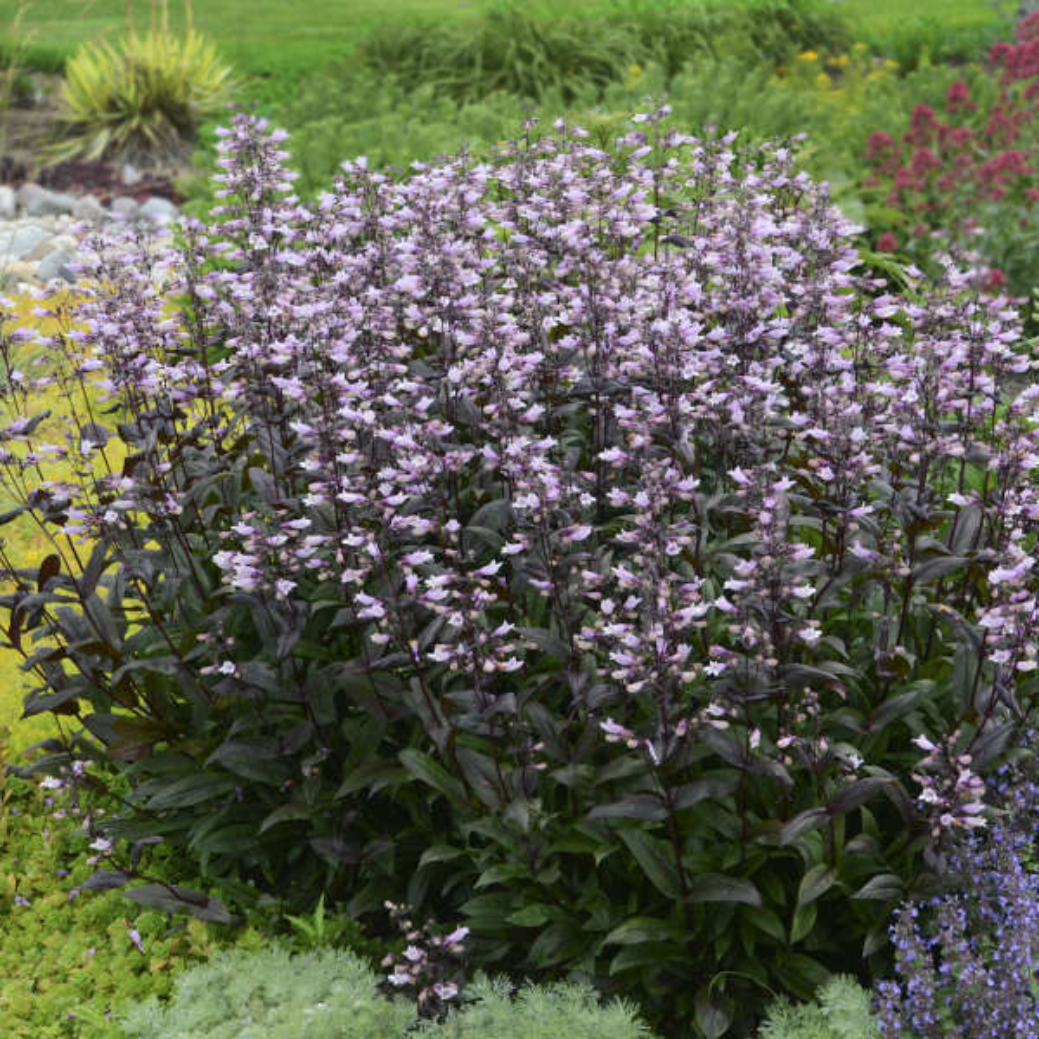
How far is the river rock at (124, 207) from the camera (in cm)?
1169.5
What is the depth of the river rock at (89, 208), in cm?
1162.5
